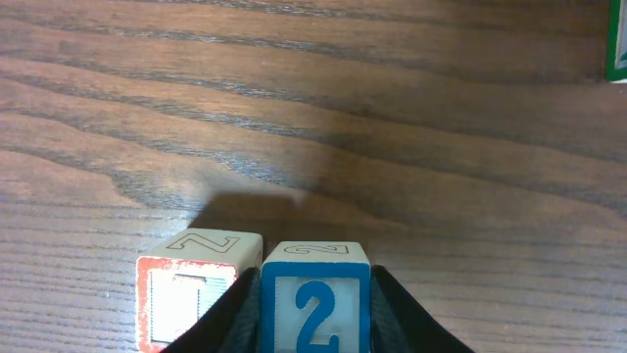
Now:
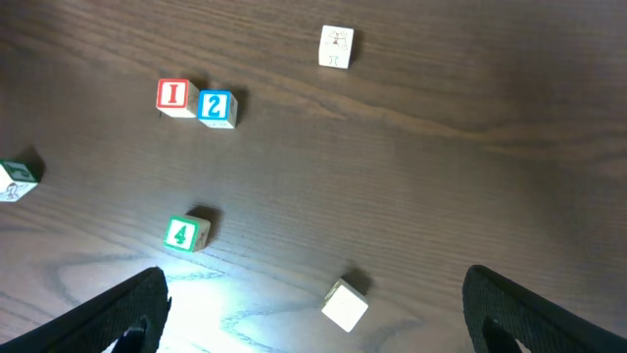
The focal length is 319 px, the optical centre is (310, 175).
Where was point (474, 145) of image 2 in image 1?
out of view
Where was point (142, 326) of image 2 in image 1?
on the gripper
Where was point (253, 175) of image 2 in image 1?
out of view
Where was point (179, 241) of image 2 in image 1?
out of view
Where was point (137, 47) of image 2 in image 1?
[33, 115]
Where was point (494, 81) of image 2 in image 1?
out of view
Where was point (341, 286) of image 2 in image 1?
out of view
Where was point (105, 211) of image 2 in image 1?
out of view
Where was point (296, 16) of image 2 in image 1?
out of view
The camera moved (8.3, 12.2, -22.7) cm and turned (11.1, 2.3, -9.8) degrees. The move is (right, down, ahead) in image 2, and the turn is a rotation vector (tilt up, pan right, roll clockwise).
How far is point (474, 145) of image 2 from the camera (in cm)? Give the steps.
Same point in image 1: out of view, so can't triangulate
Estimated depth ≈ 32.1 cm
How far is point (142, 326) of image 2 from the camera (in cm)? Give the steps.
Same point in image 1: it moves with the camera, so can't triangulate
Estimated depth ≈ 8.4 cm
